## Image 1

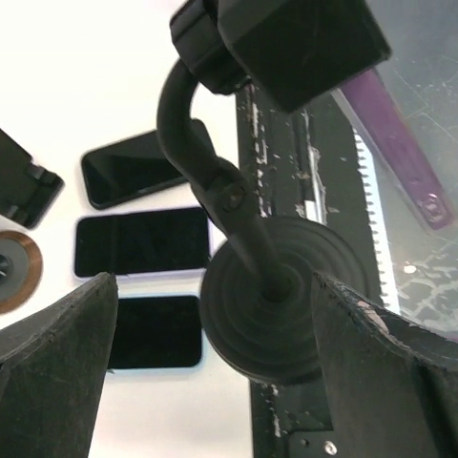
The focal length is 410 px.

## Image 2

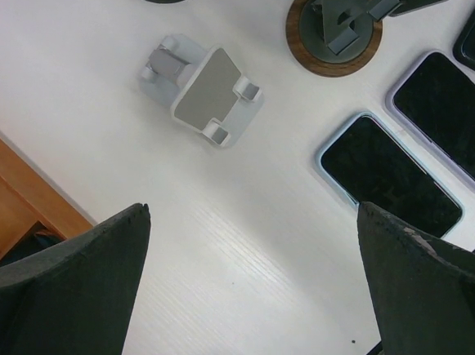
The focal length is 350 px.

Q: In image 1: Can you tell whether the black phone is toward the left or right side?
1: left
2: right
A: 1
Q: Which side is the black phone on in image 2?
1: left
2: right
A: 2
